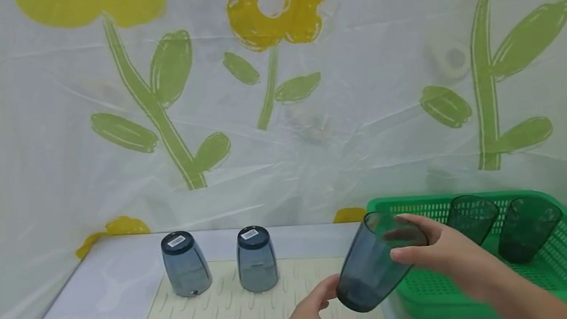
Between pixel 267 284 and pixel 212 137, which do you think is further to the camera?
pixel 212 137

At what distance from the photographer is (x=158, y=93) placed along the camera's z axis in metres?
0.625

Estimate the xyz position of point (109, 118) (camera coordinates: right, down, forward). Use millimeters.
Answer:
(-319, -83, 631)

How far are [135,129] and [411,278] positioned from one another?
555 mm

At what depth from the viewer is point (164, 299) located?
1.950 ft

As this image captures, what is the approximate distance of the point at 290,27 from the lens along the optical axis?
0.595m

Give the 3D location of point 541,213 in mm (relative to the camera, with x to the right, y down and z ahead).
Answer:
(456, 106, 605)

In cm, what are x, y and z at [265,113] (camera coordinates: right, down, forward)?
(-3.3, -9.5, 65.6)

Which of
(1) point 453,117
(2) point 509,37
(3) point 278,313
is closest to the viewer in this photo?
(3) point 278,313

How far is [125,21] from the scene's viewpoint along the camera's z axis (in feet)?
1.870

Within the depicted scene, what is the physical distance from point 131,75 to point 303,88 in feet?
0.989

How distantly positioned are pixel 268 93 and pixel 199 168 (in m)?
0.222

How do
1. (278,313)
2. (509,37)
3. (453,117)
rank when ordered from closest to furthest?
(278,313) < (509,37) < (453,117)

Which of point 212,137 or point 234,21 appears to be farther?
point 212,137

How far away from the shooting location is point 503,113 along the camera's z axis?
67.3cm

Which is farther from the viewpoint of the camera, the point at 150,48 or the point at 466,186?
the point at 466,186

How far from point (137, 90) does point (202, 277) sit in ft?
1.270

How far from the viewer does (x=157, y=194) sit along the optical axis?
2.369ft

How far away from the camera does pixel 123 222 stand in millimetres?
753

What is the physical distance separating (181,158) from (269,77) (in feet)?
0.814

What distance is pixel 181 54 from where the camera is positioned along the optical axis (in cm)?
60.1

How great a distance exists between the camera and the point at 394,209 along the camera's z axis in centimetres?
69.3

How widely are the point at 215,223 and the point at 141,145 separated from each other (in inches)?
9.93
